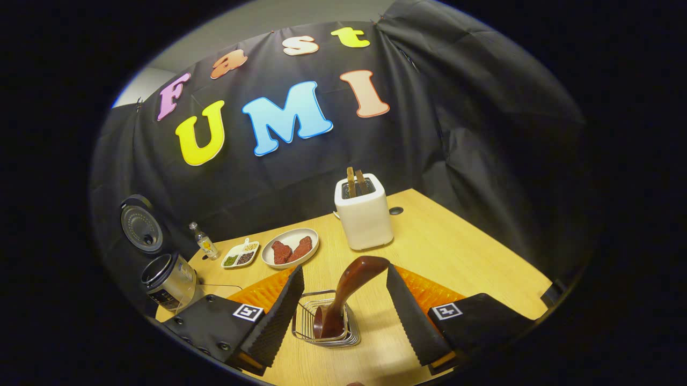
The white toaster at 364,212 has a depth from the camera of 15in.
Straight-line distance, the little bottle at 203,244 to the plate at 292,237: 17in.
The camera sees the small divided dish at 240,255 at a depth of 21in.
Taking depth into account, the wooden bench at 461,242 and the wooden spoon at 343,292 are 13in apart.
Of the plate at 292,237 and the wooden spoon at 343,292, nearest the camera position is the wooden spoon.
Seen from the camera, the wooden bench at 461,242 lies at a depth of 13in.
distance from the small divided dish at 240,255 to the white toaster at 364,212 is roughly 21in
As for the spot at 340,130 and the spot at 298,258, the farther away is the spot at 340,130.
